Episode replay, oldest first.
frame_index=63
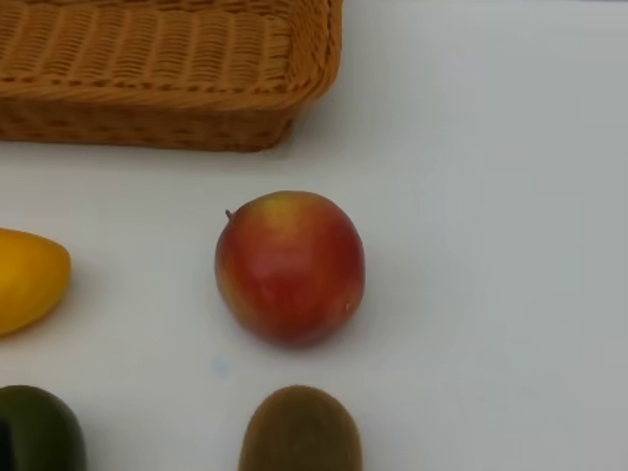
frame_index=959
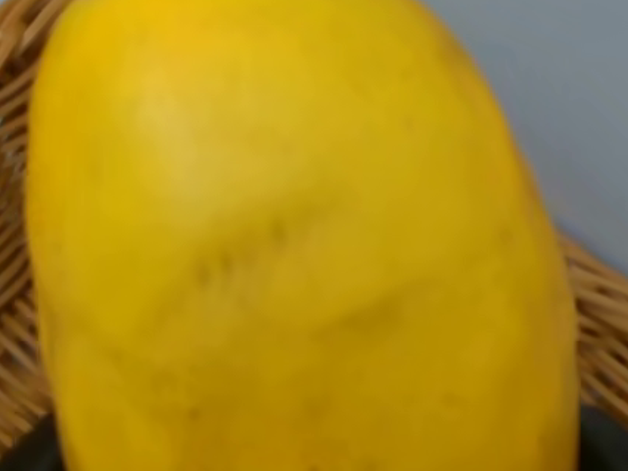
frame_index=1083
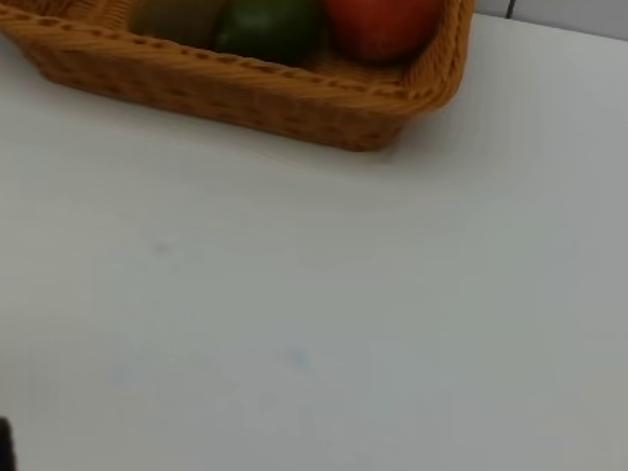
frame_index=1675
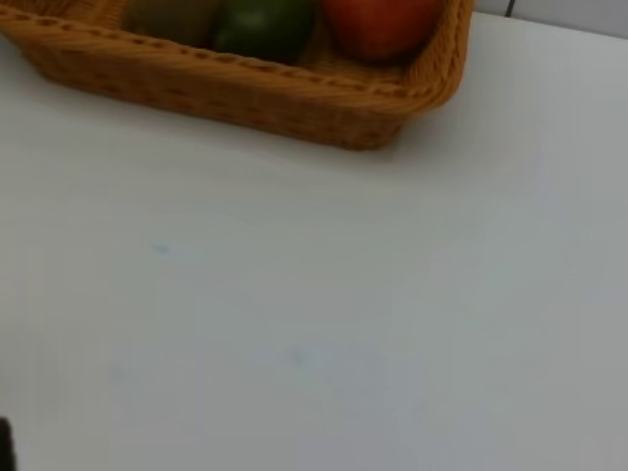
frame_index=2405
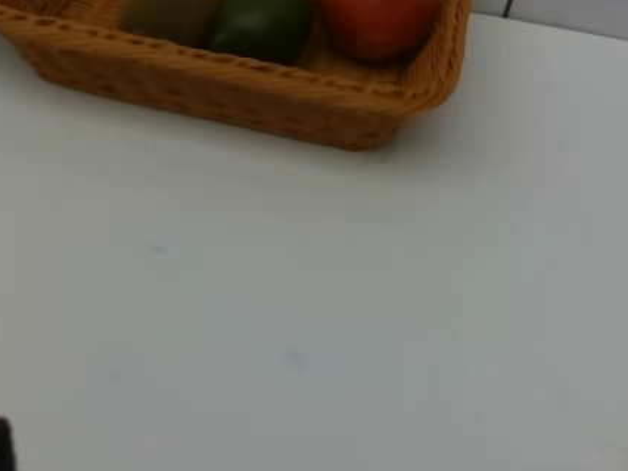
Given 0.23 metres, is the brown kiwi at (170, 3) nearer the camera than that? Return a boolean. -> false
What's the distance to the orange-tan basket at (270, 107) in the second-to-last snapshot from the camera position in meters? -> about 0.534 metres
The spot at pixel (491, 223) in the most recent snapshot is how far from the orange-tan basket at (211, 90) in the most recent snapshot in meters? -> about 0.186 metres
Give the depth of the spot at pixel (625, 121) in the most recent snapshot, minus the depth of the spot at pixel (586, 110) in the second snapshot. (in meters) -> 0.414 metres
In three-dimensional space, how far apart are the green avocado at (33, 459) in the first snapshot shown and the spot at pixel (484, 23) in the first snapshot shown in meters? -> about 0.462 metres
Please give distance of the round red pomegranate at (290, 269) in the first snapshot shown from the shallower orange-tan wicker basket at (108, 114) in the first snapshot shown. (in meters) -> about 0.176 metres
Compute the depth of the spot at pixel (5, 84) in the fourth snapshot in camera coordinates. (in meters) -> about 0.568 metres
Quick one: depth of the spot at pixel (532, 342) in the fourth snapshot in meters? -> about 0.478 metres
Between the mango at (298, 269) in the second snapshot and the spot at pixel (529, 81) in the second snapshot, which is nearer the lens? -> the mango at (298, 269) in the second snapshot
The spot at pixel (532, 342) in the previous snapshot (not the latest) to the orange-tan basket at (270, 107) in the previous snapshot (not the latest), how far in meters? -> about 0.204 metres
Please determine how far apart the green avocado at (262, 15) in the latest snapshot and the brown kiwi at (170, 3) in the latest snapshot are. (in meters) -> about 0.057 metres
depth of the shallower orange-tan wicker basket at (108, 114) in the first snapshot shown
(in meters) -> about 0.520 metres
